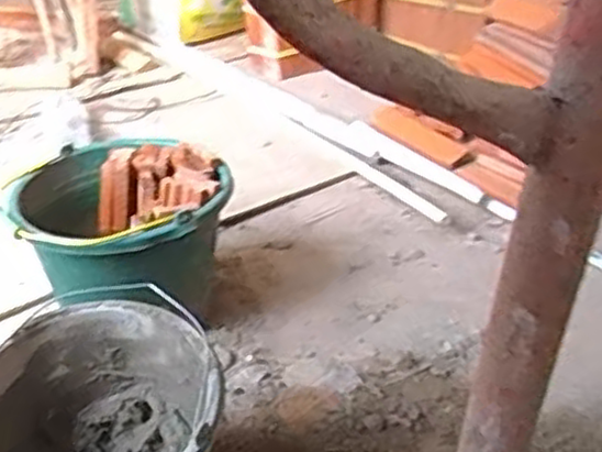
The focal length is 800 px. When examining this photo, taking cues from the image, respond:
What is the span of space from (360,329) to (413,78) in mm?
876

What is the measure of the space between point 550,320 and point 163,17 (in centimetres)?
210.5

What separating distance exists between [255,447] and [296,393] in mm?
114

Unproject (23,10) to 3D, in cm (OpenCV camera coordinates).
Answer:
(-83.1, -64.4, 234.0)

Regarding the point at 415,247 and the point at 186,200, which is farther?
the point at 415,247

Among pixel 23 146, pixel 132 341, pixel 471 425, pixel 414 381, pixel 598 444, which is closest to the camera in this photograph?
pixel 471 425

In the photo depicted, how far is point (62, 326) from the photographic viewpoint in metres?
0.88

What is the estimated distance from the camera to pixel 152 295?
33.86 inches

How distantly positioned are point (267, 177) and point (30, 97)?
0.70m

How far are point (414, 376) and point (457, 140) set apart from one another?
785mm

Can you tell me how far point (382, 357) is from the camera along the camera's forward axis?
113.0cm

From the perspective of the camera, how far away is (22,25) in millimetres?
2331

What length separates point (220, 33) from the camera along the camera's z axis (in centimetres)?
228.8

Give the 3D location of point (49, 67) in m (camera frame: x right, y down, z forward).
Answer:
(-0.686, -0.432, 2.137)

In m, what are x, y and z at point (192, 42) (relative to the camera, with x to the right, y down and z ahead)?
(-0.317, -0.533, 2.303)

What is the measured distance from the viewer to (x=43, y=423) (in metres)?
0.86

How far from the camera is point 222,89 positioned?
6.783 ft

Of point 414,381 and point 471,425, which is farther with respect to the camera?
point 414,381

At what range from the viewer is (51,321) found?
872 mm

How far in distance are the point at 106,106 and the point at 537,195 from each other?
1688mm

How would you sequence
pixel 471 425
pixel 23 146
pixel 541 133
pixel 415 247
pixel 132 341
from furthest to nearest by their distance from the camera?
pixel 23 146 > pixel 415 247 > pixel 132 341 > pixel 471 425 > pixel 541 133

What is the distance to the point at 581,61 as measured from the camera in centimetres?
37.1

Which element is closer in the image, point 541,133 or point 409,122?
point 541,133
